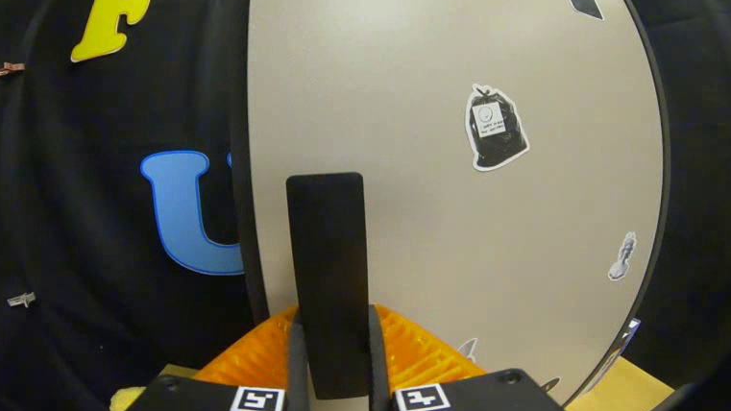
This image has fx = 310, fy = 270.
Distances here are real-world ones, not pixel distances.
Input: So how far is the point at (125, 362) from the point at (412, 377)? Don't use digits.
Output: eighty-four centimetres
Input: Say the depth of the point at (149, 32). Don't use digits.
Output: forty-four centimetres
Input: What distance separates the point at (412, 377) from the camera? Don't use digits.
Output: nine centimetres
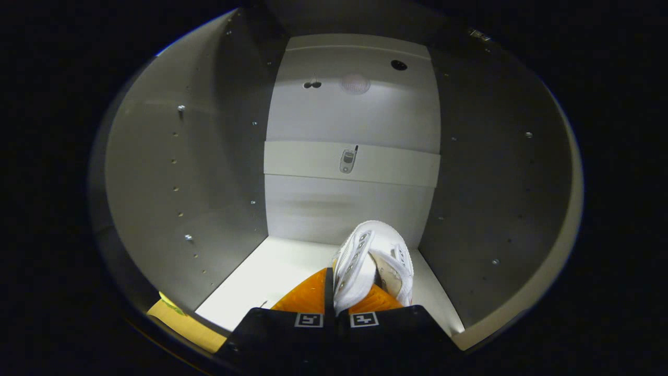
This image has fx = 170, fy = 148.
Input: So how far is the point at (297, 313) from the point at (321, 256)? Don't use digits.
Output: twenty-four centimetres
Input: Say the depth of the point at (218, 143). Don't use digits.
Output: seventeen centimetres
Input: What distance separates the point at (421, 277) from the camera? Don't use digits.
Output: twenty-four centimetres
